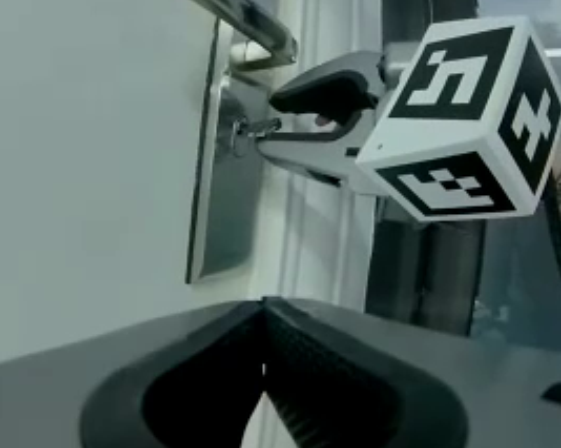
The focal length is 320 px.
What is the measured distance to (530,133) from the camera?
0.112m

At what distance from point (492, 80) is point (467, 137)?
2.7 centimetres

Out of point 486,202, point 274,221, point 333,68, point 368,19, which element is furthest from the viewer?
point 368,19

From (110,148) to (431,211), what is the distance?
0.639 ft

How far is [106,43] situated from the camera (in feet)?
0.532

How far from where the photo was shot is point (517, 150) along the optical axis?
11.0cm

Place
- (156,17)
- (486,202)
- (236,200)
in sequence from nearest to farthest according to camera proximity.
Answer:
(486,202) → (156,17) → (236,200)

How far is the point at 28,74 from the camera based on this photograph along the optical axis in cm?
13.0

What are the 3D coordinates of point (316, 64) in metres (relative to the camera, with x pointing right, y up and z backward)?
(0.041, 0.170, -0.311)

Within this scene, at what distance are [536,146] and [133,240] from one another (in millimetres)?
238

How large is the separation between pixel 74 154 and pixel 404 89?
0.189 meters

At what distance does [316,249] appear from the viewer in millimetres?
351

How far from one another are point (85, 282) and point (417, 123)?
0.688ft

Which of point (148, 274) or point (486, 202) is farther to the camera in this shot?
point (148, 274)

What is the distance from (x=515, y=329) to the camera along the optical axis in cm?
57.6

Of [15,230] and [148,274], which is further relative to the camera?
[148,274]

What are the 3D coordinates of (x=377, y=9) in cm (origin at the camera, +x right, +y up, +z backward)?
(18.5, 38.0, -48.1)

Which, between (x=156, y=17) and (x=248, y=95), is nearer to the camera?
(x=156, y=17)

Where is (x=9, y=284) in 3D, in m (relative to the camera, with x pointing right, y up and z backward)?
(-0.149, -0.042, -0.147)

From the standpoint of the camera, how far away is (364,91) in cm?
19.9

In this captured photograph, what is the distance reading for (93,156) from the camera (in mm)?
175

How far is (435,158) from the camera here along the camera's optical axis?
12.0 cm
